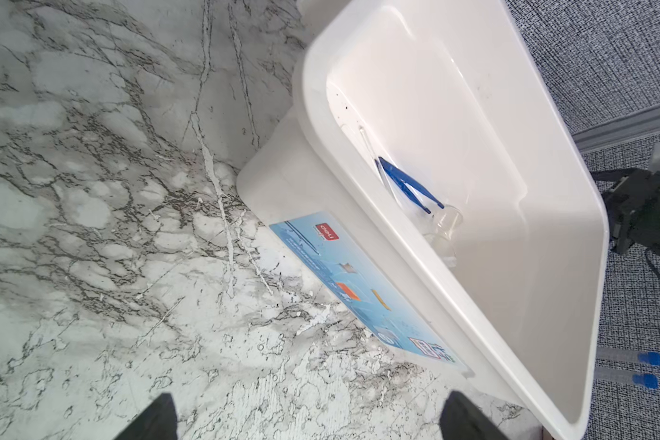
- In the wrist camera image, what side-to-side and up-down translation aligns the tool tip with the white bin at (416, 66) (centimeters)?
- right 11.3 centimeters and up 8.2 centimeters
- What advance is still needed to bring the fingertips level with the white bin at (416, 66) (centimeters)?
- 29.1 centimeters
